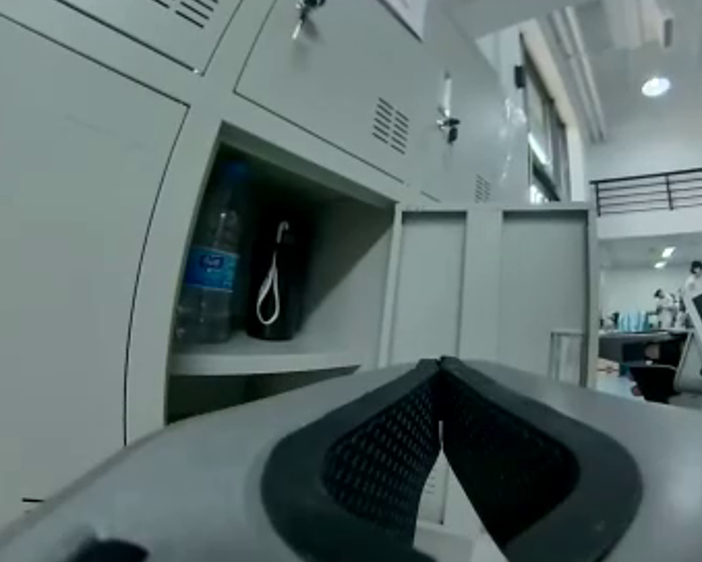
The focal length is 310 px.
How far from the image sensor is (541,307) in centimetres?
32.1

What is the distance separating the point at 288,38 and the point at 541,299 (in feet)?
1.344

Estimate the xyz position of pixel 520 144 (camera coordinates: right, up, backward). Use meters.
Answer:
(0.543, 0.432, -0.842)

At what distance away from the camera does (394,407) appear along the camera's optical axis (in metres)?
0.087

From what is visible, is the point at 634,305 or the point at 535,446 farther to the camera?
the point at 634,305

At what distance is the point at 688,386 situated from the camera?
0.574 feet

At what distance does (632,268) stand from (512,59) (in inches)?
191.46

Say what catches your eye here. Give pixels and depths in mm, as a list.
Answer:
- door [491, 278]: 346 mm

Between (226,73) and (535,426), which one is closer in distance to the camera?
(535,426)

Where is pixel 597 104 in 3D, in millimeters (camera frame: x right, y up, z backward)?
(4189, 2915, -3718)

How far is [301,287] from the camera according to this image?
0.502 metres

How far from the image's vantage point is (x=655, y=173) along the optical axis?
3.677 meters

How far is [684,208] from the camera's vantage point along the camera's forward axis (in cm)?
343.6

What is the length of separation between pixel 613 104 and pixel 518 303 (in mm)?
6450

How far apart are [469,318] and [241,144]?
31.0cm

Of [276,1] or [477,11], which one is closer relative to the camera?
[276,1]

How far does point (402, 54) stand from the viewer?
39.4 cm

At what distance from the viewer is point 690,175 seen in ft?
10.736
